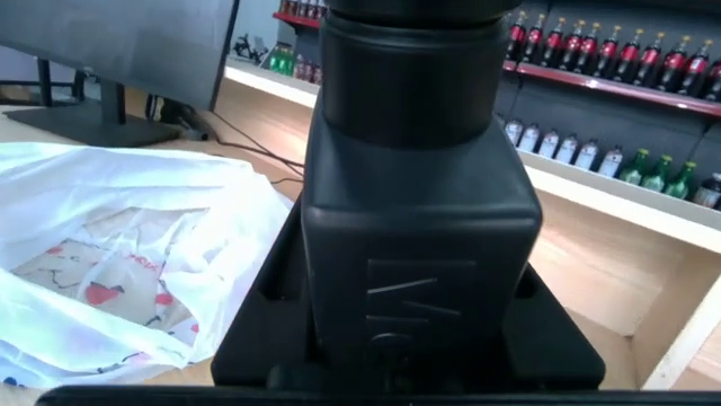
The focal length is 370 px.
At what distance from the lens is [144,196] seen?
43.4 cm

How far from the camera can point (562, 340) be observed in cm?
7.2

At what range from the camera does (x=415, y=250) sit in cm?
5.8

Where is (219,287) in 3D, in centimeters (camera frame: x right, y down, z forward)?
(-11.0, 6.5, 28.3)

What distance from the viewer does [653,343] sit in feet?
1.267

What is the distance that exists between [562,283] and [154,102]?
85.1 cm

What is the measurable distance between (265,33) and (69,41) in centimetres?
197.7

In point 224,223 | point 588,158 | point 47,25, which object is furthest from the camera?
point 588,158

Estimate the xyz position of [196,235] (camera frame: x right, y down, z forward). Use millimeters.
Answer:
(-173, 34, 384)

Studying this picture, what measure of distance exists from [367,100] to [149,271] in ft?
1.201

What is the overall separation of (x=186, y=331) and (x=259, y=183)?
184 mm

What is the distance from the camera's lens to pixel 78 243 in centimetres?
37.1

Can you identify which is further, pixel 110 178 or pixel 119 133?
pixel 119 133

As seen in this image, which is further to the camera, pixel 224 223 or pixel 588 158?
pixel 588 158

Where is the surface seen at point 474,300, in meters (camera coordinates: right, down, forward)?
(0.020, 0.017, 0.065)

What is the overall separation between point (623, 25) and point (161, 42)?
1.870 metres

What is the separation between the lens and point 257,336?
72mm

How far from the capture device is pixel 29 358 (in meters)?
0.242

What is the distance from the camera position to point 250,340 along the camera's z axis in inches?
2.80

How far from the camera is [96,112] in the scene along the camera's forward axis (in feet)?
2.460

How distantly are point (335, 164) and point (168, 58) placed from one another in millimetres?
709

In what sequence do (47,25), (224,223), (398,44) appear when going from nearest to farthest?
(398,44) < (224,223) < (47,25)

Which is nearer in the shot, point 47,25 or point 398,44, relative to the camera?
point 398,44
